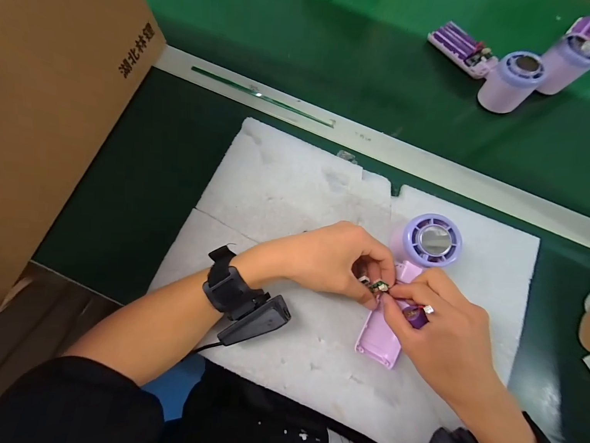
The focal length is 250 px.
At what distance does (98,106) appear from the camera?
0.304 meters

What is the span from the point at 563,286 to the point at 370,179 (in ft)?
0.882

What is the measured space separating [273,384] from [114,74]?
409mm

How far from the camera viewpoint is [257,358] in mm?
273

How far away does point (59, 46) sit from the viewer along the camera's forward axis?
0.243 meters

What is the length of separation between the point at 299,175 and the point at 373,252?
13.6cm

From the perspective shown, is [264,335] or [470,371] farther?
[264,335]

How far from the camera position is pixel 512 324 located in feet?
0.941

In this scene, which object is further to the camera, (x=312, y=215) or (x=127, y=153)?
(x=127, y=153)

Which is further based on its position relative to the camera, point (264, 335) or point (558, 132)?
point (558, 132)

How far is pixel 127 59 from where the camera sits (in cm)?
31.7

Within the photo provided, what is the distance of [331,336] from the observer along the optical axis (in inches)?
11.14

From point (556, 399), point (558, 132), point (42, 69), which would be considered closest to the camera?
point (42, 69)

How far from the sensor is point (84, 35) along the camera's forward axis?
0.261 meters

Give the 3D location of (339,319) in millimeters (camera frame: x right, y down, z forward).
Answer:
(51, 112, 287)

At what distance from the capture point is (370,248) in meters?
0.245

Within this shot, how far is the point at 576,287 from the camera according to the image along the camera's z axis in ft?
1.018

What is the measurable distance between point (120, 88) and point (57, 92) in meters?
0.079

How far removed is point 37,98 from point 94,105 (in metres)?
0.062

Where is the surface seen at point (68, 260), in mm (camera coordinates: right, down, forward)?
(-296, 51, 329)

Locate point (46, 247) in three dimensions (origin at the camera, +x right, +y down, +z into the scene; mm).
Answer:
(-303, 32, 306)

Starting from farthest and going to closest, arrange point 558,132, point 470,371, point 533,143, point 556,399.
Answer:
1. point 533,143
2. point 558,132
3. point 556,399
4. point 470,371

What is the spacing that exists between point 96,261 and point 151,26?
1.083ft
